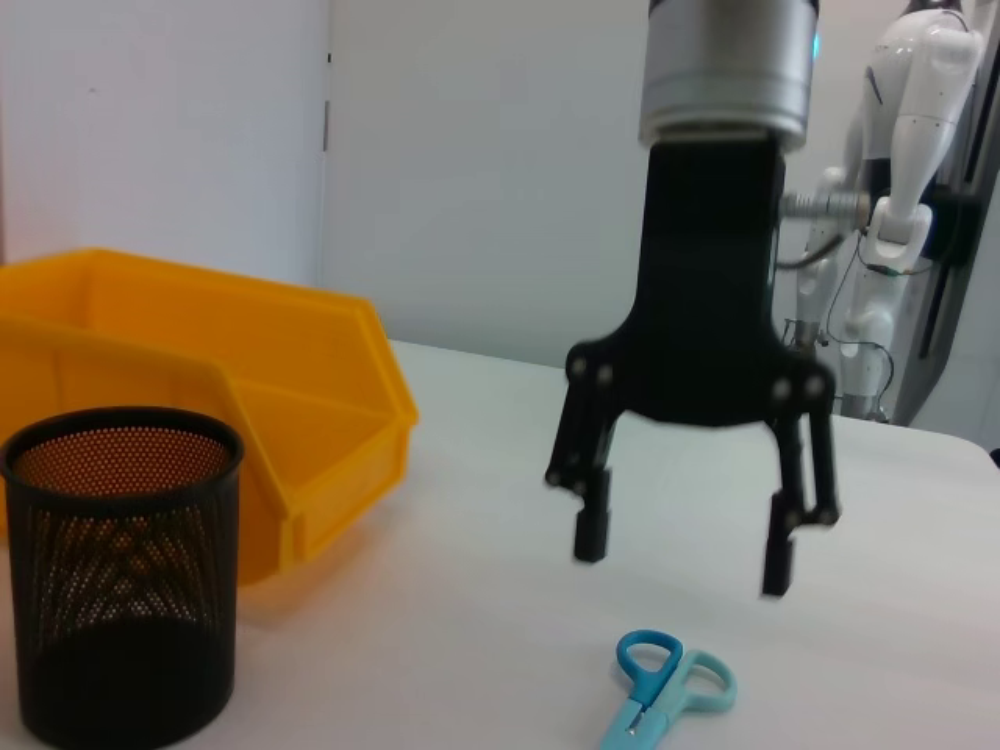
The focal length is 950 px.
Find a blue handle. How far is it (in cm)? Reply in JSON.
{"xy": [647, 680], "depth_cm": 40.2}
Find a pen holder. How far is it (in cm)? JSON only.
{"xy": [119, 657], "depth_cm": 33.1}
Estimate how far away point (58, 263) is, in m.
0.54
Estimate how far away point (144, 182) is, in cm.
61.7
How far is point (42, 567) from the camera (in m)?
0.32
